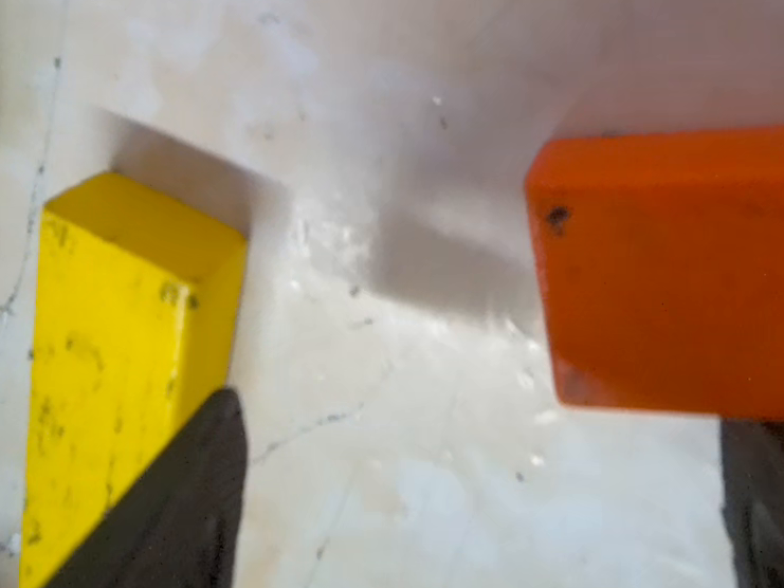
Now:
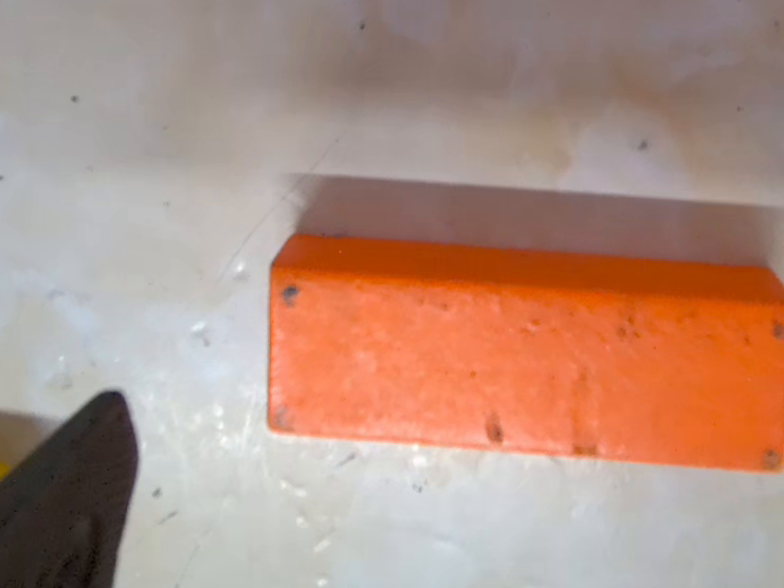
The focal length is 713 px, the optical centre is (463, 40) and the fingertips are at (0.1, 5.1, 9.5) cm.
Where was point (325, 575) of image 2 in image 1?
[542, 453]
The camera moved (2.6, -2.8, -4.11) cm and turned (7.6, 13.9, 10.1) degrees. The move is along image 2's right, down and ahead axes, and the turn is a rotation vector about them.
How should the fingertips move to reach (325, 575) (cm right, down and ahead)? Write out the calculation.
Same point in image 1: (542, 453)
Lens distortion: small
Without the rotation = (542, 453) rotated by (-7.6, -13.9, -10.1) degrees = (454, 578)
Disparity in x = 454 − 325 = 129 px
Pixels from centre = 454 − 463 = -9 px
Depth = (focal length × move right − pixels from centre × move ahead) ÷ disparity = (713 × 2.6 − (-9) × (-4.11)) ÷ 129 = (1853.8 − 36.99) ÷ 129 = 1816.81 ÷ 129 = 14.1 cm
Right of the camera ≈ -2.7 cm
Down from the camera ≈ 9.9 cm
Offset = (right, down, depth) − fingertips = (-2.7, 9.9, 14.1) − (0.1, 5.1, 9.5) = (-2.8, 4.8, 4.6) cm
Is that point where the fingertips would close? no
